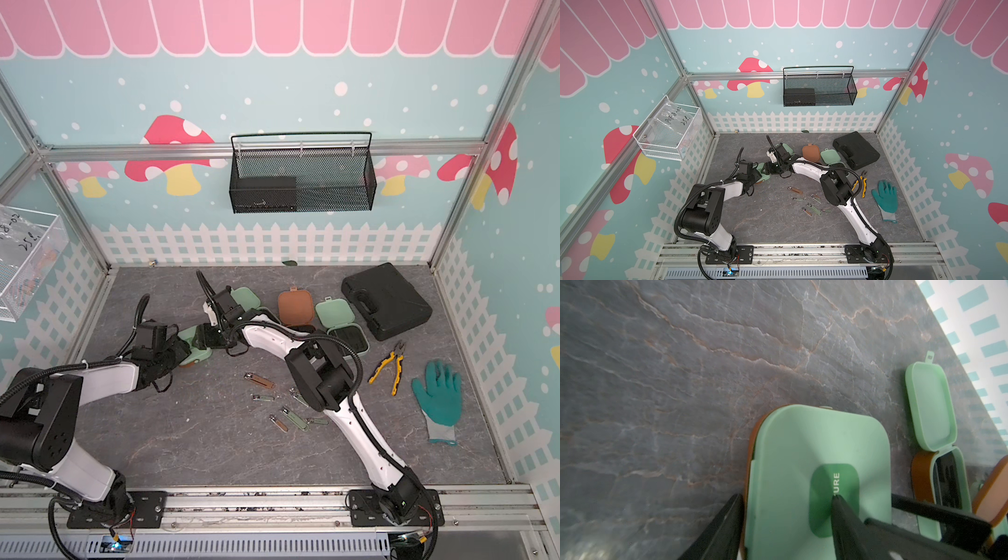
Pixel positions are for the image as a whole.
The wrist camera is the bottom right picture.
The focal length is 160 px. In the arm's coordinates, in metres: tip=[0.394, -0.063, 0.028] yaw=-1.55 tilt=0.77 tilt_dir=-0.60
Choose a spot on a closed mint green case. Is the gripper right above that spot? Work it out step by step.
Closed mint green case: at (802, 444)
Going straight down, the gripper lands at: (785, 504)
Gap right in the image ~ 0.005 m
Gap up in the image ~ 0.034 m
Image right, in the arm's axes = (cos(yaw), sin(yaw)) = (cos(-1.55), sin(-1.55)) = (0.021, -1.000)
Image up, in the arm's axes = (-sin(yaw), cos(yaw)) = (1.000, 0.021)
Move = gap right * image right + gap up * image up = 0.005 * (0.021, -1.000) + 0.034 * (1.000, 0.021) = (0.034, -0.004) m
Target = tip + move = (0.394, -0.063) + (0.034, -0.004) = (0.428, -0.067) m
Length of the move = sqrt(0.034**2 + (-0.004)**2) = 0.034 m
Lined up (within 0.02 m)? 0.034 >= 0.02, so no
